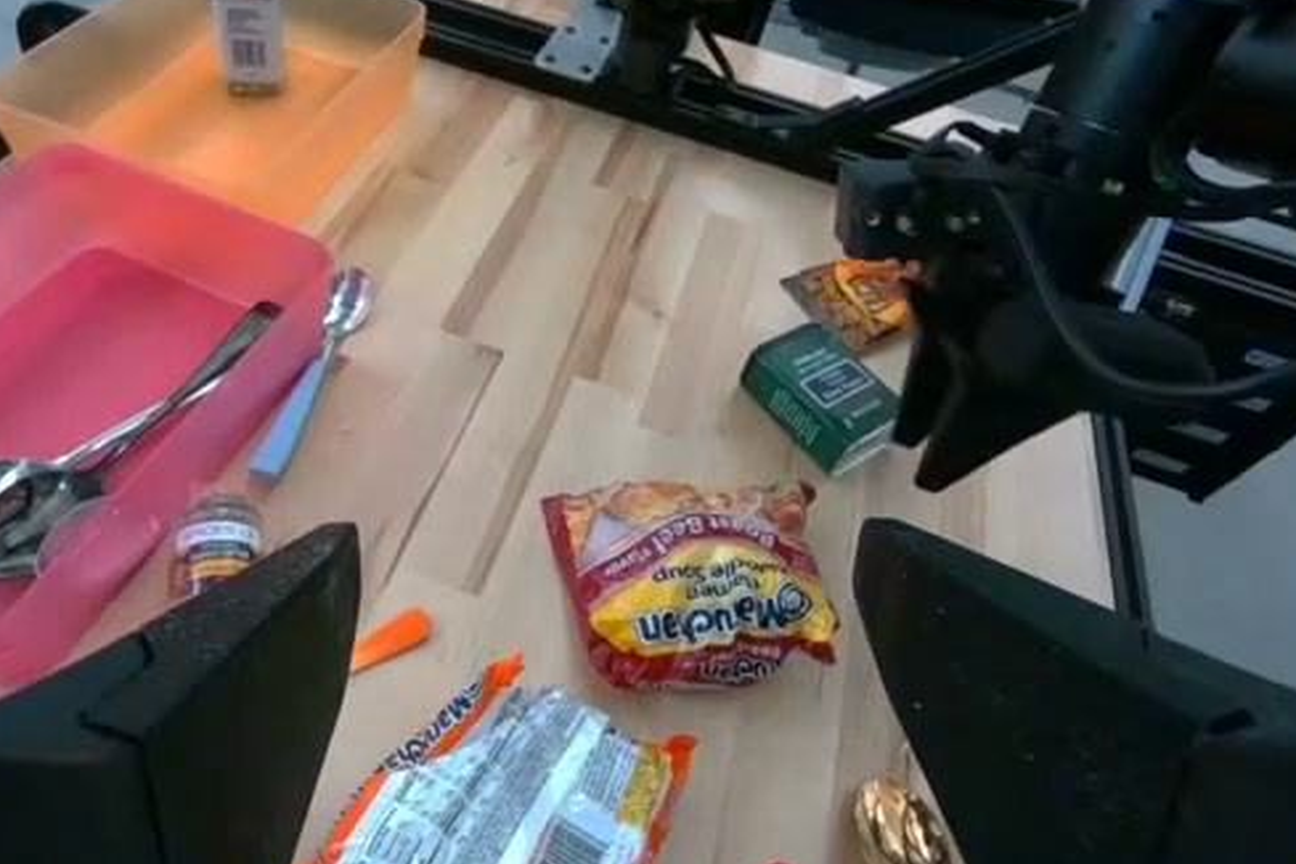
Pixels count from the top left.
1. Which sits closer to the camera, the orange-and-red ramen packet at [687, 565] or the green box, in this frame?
orange-and-red ramen packet
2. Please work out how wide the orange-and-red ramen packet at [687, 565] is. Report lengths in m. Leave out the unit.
0.114
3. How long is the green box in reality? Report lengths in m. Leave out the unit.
0.085
